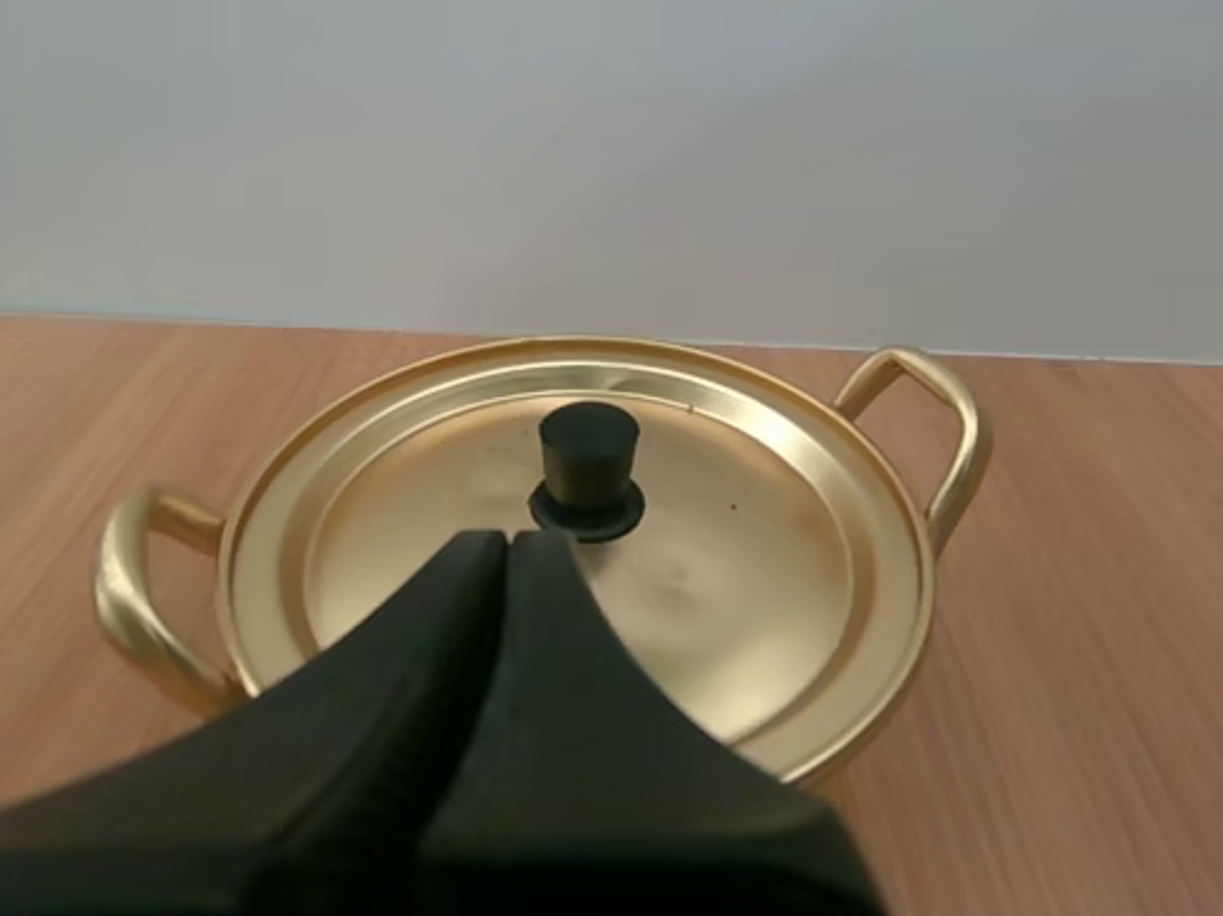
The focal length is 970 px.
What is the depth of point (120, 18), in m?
0.376
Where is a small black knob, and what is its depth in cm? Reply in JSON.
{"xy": [594, 467], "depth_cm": 21.5}
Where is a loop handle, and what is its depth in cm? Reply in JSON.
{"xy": [936, 435], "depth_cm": 39.1}
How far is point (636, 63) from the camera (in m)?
0.382
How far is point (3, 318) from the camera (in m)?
0.446
